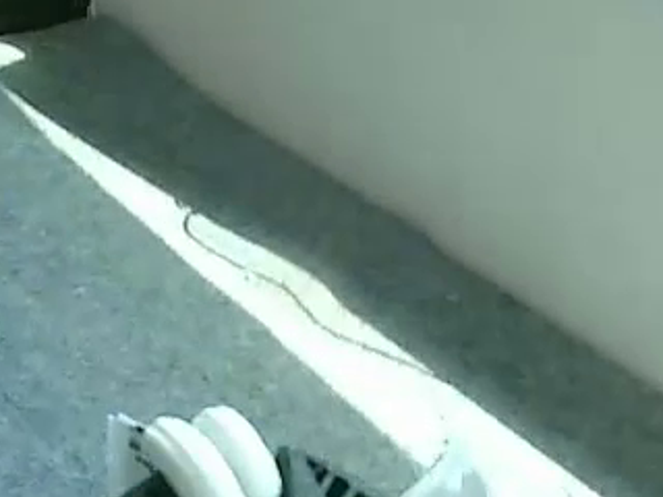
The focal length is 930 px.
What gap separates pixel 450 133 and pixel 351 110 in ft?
0.283

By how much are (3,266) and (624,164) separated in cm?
36.6

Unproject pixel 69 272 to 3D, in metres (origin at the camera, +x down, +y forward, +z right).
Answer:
(0.014, 0.558, -0.157)

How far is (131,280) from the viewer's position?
562mm

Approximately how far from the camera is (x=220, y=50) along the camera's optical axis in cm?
74.0

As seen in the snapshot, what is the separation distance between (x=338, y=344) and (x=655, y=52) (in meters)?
0.235

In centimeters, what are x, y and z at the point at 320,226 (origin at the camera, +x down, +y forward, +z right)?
(-1.5, 64.2, -0.8)

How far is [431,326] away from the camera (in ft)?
1.885

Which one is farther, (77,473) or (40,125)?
(40,125)

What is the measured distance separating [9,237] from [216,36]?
25.2 cm

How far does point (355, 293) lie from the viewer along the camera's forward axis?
23.20 inches

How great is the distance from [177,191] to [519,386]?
0.879 ft

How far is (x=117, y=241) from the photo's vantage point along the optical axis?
590 mm

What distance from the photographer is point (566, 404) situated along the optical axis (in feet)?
1.764

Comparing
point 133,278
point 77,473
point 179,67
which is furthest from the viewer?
point 179,67

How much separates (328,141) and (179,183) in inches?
4.53

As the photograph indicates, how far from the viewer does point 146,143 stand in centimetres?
69.1

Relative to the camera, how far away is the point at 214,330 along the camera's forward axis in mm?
537

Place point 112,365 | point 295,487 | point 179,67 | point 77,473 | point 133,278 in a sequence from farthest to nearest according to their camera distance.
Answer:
point 179,67 > point 133,278 > point 112,365 > point 77,473 > point 295,487

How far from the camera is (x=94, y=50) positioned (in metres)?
0.798

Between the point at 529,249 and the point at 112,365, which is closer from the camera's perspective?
the point at 112,365

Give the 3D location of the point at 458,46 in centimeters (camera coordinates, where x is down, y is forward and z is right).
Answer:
(-12.5, 58.5, 7.9)

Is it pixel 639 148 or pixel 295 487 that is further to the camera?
pixel 639 148
